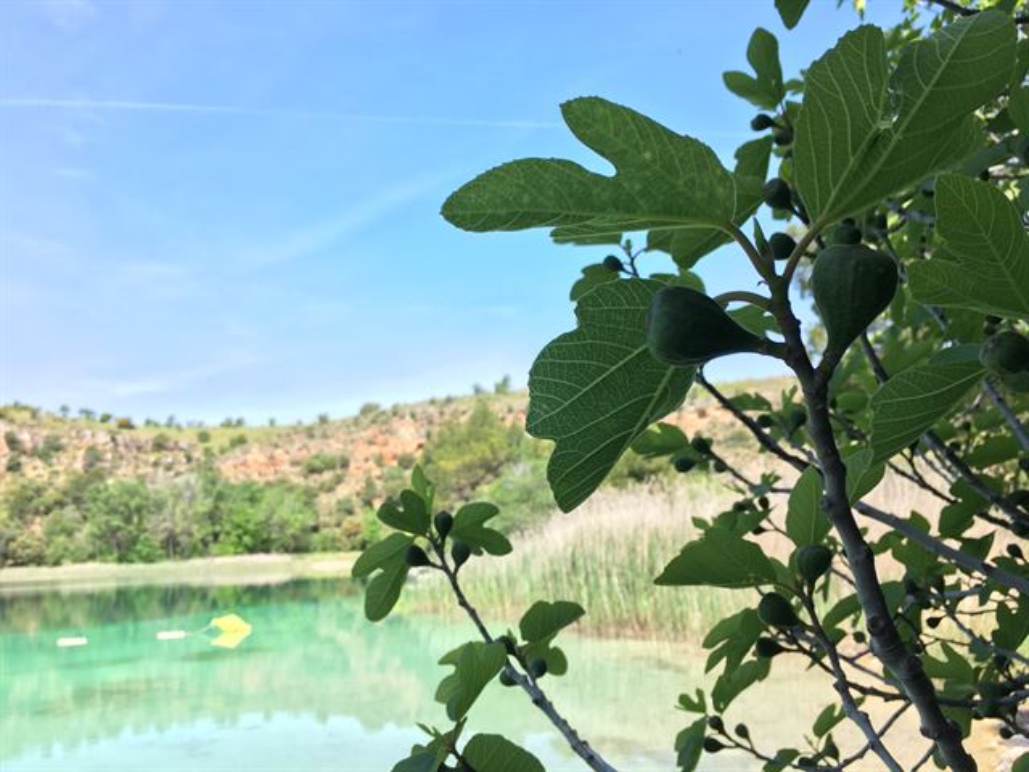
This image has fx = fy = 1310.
- Estimate how far from the lens the green fig leaf at (594, 197) is. In cm, please.
- 48.7 cm
- How far away does the unripe green fig at (693, 328) sit from the point where this was shot (cm)?
- 46.5 cm
- Measure the straight-line distance from the green fig leaf at (594, 197) to the unripe green fig at (693, 328). In cm, please.
- 6.5 cm
- Tell which is farther away: point (684, 307) or point (934, 393).
- Point (934, 393)
- At what distance from the camera does point (650, 206) appear (cm)?
- 48.7 cm
